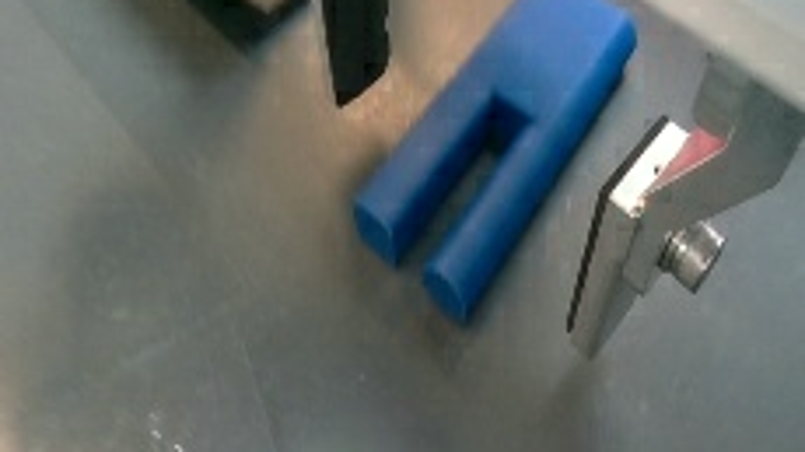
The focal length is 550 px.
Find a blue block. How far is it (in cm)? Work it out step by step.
Position in the image: (537, 85)
Edges: (439, 98), (555, 176)
Size in pixels = sqrt((555 - 439)^2 + (176 - 98)^2) = 140 px
Actual size: about 3.9 cm
Depth = focal length * actual size / size in pixels = 550 * 3.9 / 140 = 15.3 cm
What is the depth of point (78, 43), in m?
0.202
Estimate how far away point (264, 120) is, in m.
0.184
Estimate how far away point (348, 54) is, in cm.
15.7
